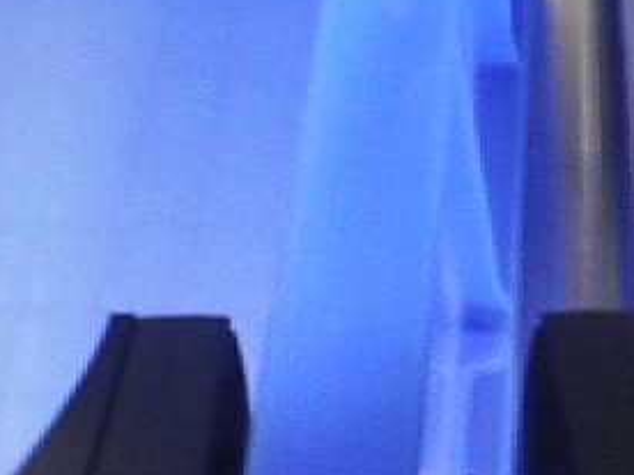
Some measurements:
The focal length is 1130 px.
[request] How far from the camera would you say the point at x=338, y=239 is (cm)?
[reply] 12.1 centimeters
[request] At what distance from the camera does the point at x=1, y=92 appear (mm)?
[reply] 316 millimeters
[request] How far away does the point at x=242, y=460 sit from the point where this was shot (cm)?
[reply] 10.8 centimeters
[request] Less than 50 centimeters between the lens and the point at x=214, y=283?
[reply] Yep
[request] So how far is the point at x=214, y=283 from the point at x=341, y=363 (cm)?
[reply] 17.8 centimeters
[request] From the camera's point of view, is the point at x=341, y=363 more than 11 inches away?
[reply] Nope
